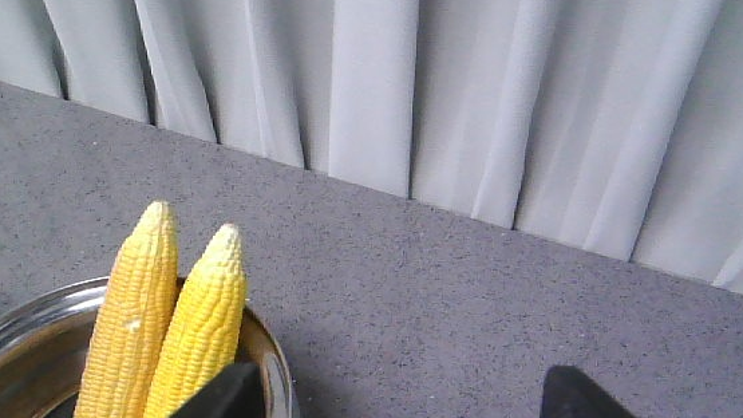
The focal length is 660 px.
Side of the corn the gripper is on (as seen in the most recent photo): right
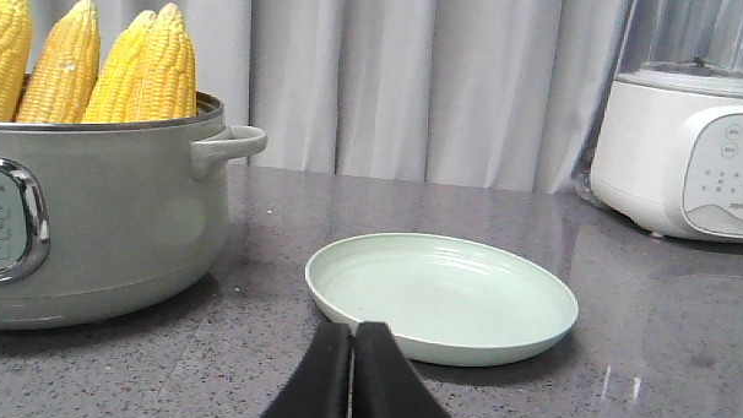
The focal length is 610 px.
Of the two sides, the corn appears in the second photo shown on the left.
